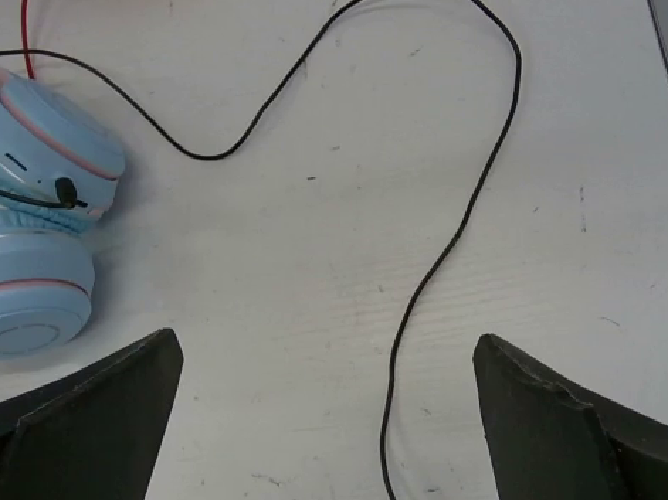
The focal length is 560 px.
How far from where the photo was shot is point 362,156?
1.008 feet

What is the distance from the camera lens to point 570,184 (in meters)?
0.279

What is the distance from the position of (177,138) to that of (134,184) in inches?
1.50

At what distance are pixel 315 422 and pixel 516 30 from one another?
0.773 feet

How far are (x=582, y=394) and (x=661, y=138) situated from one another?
0.751 ft

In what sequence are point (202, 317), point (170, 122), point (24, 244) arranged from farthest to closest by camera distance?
point (170, 122), point (202, 317), point (24, 244)

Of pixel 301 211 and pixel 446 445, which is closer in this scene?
pixel 446 445

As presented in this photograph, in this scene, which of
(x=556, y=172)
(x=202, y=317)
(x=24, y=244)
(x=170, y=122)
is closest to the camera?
(x=24, y=244)

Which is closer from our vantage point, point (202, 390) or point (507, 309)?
point (507, 309)

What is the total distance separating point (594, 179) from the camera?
277 mm

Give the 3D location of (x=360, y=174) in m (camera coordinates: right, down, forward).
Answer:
(0.015, -0.040, 0.305)

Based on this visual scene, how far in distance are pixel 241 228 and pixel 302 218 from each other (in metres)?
0.035

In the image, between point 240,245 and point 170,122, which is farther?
point 170,122

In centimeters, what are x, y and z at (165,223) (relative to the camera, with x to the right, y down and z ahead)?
(-9.7, -1.5, 32.3)

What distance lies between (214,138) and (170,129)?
0.030 m

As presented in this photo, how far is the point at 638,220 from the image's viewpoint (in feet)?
0.878

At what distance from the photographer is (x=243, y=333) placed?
0.297 meters

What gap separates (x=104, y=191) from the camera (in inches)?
11.58

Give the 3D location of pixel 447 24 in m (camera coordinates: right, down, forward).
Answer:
(0.063, -0.125, 0.315)

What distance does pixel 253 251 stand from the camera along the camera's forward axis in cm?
30.8

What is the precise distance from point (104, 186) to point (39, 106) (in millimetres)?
47

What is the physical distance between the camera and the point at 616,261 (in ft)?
0.870

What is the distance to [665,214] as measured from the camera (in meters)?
0.266
